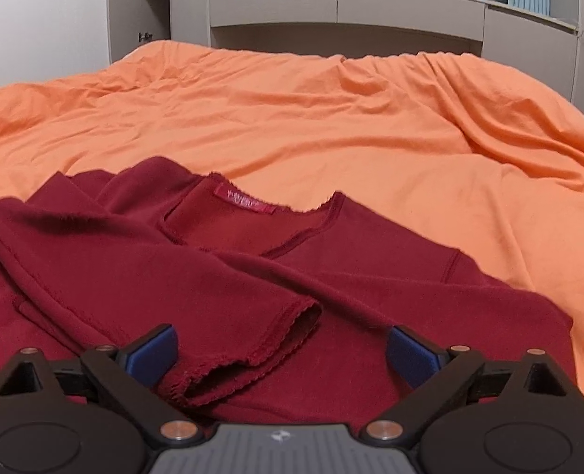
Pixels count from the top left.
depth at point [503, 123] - 514 mm
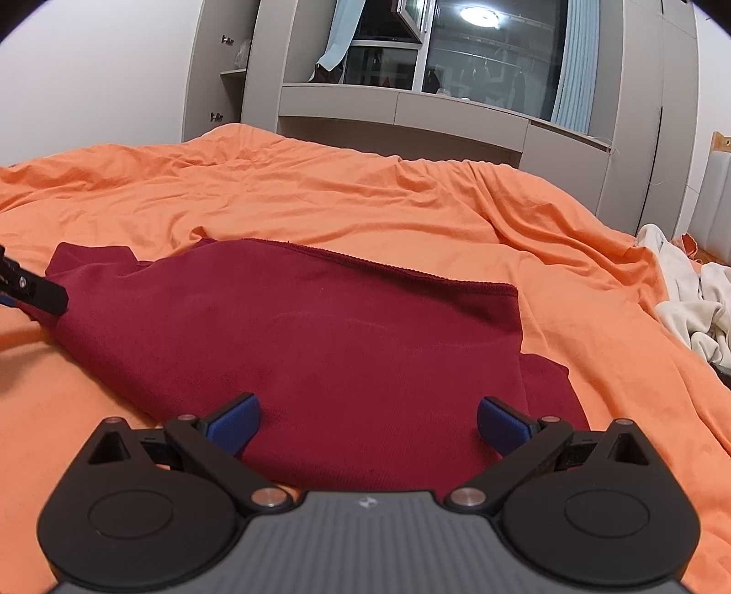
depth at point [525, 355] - 262 mm
